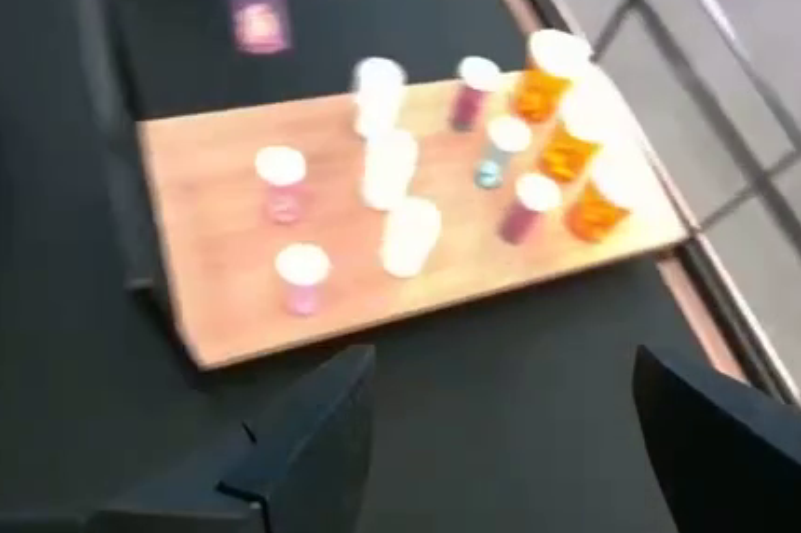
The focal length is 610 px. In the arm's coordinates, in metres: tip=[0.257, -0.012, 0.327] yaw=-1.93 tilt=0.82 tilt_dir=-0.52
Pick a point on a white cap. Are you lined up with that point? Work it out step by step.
White cap: pixel (302, 259)
Where the gripper would land, going straight down: (391, 518)
Offset right in the image ≈ -0.068 m
Offset up in the image ≈ 0.136 m
Image right, in the arm's axes = (cos(yaw), sin(yaw)) = (cos(-1.93), sin(-1.93)) = (-0.352, -0.936)
Image up, in the arm's axes = (-sin(yaw), cos(yaw)) = (0.936, -0.352)
Move = offset right × image right + offset up × image up = -0.068 × (-0.352, -0.936) + 0.136 × (0.936, -0.352) = (0.151, 0.016) m
New position = tip + move = (0.257, -0.012) + (0.151, 0.016) = (0.408, 0.004) m
Length of the move = √(0.151² + 0.016²) = 0.152 m
Lined up (within 0.02 m)? 0.152 ≥ 0.02, so no
